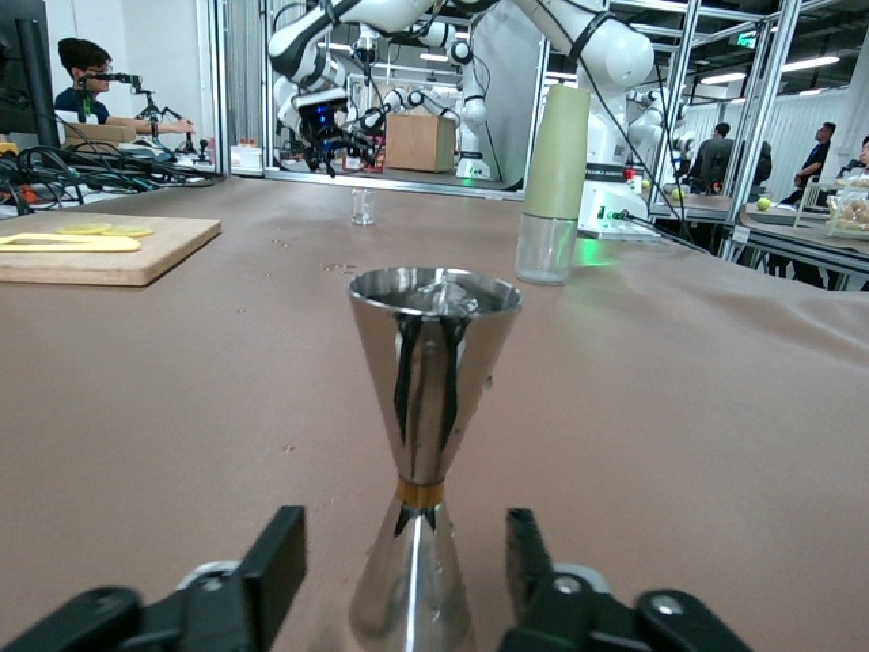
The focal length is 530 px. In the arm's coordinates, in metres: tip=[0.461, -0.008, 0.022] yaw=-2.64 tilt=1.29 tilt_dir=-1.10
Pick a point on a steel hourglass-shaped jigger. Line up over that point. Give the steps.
Steel hourglass-shaped jigger: pixel (433, 406)
Going straight down, the gripper lands at: (406, 530)
Offset right in the image ≈ 0.006 m
Offset up in the image ≈ -0.017 m (as if seen from straight overhead; perspective puts the point's pixel above the landing spot)
Image right, in the arm's axes = (cos(yaw), sin(yaw)) = (cos(-2.64), sin(-2.64)) = (-0.877, -0.481)
Image up, in the arm's axes = (-sin(yaw), cos(yaw)) = (0.481, -0.877)
Move = offset right × image right + offset up × image up = 0.006 × (-0.877, -0.481) + (-0.017) × (0.481, -0.877) = (-0.013, 0.012) m
Goal = tip + move = (0.461, -0.008) + (-0.013, 0.012) = (0.448, 0.004) m
Distance to move = √((-0.013)² + 0.012²) = 0.018 m
Lined up to begin with (within 0.02 m)? 0.018 < 0.02, so yes
